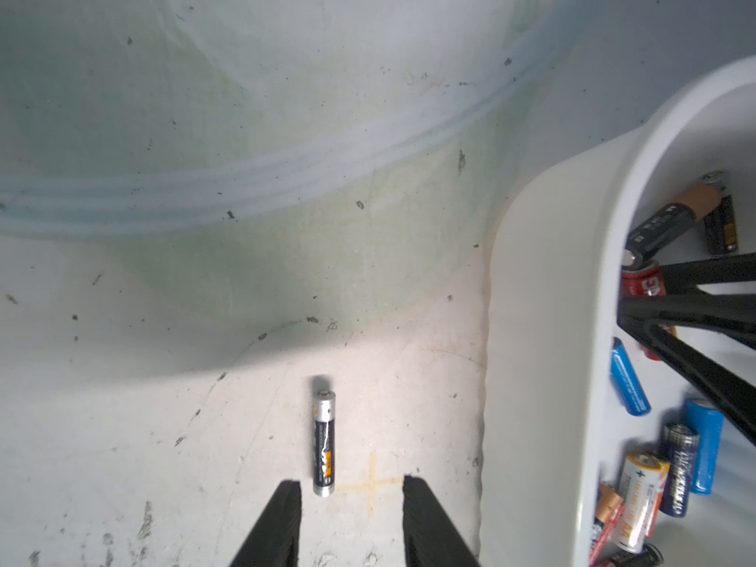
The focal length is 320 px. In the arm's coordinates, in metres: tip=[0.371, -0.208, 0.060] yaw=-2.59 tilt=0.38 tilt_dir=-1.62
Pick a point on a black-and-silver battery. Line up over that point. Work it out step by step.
Black-and-silver battery: pixel (323, 444)
Where the gripper would land: (333, 413)
Error right in the image: about -0.004 m
Error up in the image: about -0.013 m
Image right, in the arm's axes = (cos(yaw), sin(yaw)) = (cos(-2.59), sin(-2.59)) = (-0.852, -0.524)
Image up, in the arm's axes = (-sin(yaw), cos(yaw)) = (0.524, -0.852)
Move = error right * image right + error up * image up = -0.004 * (-0.852, -0.524) + (-0.013) * (0.524, -0.852) = (-0.003, 0.013) m
Target = tip + move = (0.371, -0.208) + (-0.003, 0.013) = (0.368, -0.195) m
Distance to move = sqrt((-0.003)^2 + 0.013^2) = 0.013 m
Lined up to begin with (within 0.02 m)? 0.013 < 0.02, so yes
